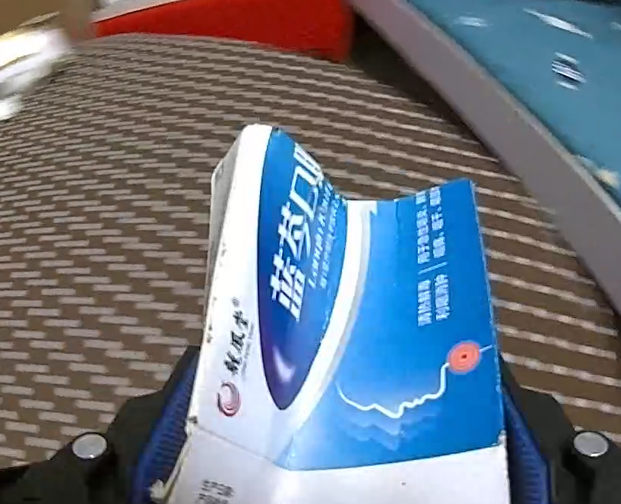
Input: At which pixel can you see a crumpled blue-and-white cardboard box, and how far away, in m? Answer 'n/a' if you can't see it.
Output: (x=344, y=354), 0.11 m
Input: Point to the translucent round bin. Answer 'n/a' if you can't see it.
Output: n/a
Input: Need depth of pixel (x=283, y=29) from the camera. Answer in m.
Output: Roughly 1.34 m
Input: Can the camera see the brown striped tabletop right now?
Output: Yes
